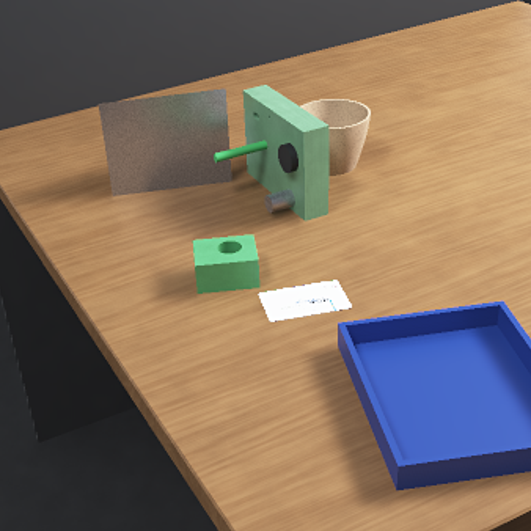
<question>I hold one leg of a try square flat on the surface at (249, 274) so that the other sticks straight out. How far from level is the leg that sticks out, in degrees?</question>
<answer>0 deg</answer>
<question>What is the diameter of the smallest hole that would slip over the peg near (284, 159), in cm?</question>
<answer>3.4 cm</answer>
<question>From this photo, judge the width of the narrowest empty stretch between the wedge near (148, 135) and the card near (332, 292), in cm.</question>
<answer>26.5 cm</answer>
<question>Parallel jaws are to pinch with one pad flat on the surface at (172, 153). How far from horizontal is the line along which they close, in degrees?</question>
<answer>0 deg</answer>
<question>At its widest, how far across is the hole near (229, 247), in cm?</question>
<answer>2.7 cm</answer>
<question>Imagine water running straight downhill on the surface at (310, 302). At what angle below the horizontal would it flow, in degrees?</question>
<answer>0 deg</answer>
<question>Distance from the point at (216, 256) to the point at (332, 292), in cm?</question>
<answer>12.7 cm</answer>
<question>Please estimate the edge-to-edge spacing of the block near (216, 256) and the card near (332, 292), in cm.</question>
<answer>1.0 cm</answer>
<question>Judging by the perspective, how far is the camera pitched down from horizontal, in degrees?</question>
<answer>32 deg</answer>
